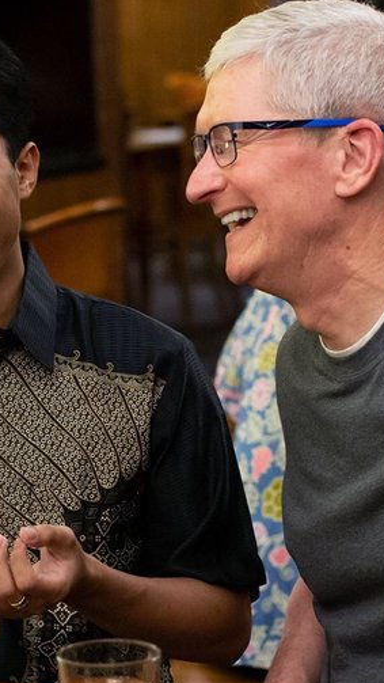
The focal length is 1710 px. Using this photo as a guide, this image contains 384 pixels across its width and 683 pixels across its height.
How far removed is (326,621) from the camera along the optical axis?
6.77ft

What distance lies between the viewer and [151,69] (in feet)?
41.4

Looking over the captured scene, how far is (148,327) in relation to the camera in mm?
2230

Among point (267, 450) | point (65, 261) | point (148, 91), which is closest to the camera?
point (267, 450)

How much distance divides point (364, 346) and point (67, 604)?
1.56 feet

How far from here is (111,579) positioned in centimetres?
191

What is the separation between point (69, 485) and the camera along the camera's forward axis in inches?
84.5

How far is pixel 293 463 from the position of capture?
2130mm

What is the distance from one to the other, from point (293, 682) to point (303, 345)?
16.5 inches

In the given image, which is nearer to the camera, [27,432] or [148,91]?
[27,432]

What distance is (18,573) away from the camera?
168cm

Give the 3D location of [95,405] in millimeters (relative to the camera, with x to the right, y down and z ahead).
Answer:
(-122, 81, 2174)

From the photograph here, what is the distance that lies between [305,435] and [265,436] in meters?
0.94

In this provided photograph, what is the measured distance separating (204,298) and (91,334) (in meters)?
8.29

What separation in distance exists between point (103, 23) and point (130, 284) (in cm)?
357

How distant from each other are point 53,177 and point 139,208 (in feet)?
10.7

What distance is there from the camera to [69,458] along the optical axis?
2155mm

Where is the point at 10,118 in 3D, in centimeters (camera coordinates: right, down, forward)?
(-23, -29, 221)

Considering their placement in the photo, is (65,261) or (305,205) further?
(65,261)

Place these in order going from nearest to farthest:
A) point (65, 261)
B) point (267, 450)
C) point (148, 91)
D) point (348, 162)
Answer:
point (348, 162) < point (267, 450) < point (65, 261) < point (148, 91)

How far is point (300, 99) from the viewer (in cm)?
199

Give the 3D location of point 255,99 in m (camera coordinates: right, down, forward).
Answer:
(0.07, -0.28, 2.00)
